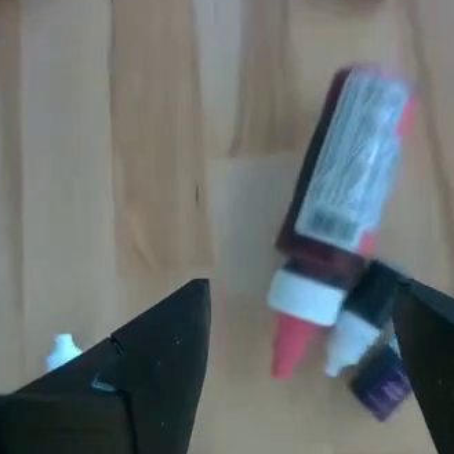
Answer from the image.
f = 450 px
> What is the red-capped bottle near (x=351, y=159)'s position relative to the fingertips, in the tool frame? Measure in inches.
0.7 to the right, 0.9 up, 2.5 forward
